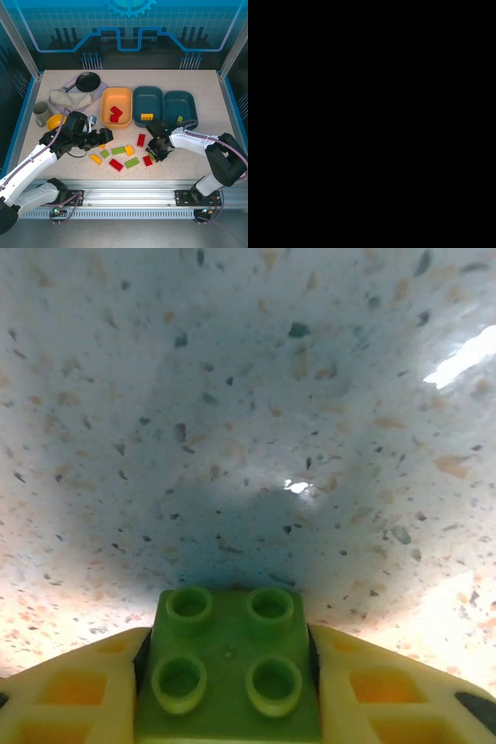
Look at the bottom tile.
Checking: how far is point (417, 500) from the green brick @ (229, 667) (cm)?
approx. 4.7 cm
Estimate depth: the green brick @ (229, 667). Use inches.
approx. 3.1 in
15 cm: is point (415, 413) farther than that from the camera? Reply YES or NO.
NO
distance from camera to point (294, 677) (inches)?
approx. 2.9 in
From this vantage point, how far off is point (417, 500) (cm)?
approx. 7.4 cm
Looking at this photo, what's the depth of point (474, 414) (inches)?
approx. 2.5 in
